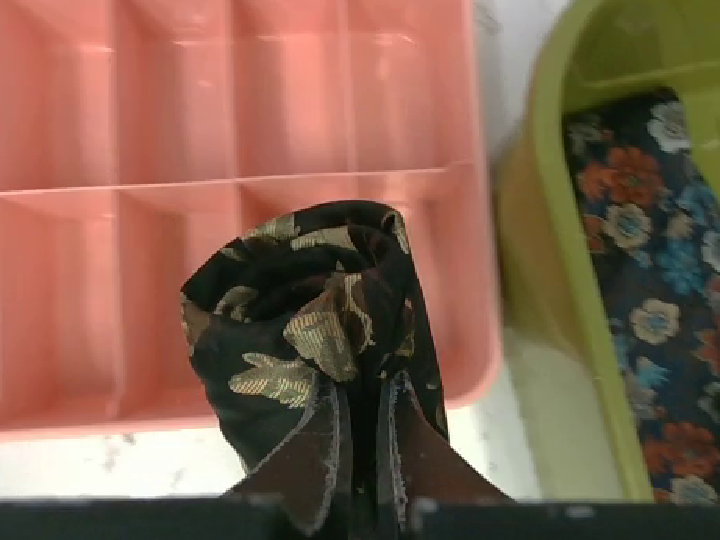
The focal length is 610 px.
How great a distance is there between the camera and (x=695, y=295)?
13.08 inches

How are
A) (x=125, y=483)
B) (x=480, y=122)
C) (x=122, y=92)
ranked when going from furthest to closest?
(x=125, y=483), (x=122, y=92), (x=480, y=122)

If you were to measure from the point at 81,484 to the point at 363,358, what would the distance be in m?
0.290

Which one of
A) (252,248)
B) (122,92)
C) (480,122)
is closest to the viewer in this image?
(252,248)

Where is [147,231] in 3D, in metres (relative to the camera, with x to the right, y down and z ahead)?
(-0.118, -0.021, 0.343)

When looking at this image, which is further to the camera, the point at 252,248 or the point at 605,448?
the point at 605,448

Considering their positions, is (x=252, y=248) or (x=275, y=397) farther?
(x=252, y=248)

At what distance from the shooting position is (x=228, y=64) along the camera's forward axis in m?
0.354

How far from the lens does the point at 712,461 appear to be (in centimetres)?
33.4

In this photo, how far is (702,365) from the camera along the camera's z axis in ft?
1.096

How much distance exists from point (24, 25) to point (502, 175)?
273mm

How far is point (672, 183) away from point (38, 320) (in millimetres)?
356

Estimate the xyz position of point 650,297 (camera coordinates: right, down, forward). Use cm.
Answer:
(16.0, 1.5, 33.0)

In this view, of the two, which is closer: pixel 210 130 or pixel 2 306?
pixel 2 306

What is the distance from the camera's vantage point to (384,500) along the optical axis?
7.4 cm

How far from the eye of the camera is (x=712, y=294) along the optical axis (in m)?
0.335

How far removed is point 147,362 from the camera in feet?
1.100

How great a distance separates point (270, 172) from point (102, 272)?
0.377 feet

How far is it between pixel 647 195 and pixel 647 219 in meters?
0.013

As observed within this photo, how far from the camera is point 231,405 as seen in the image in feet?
0.509

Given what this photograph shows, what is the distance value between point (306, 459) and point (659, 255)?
0.298 m

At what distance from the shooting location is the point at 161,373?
350 millimetres

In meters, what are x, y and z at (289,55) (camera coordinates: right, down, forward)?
(-0.043, -0.131, 0.381)
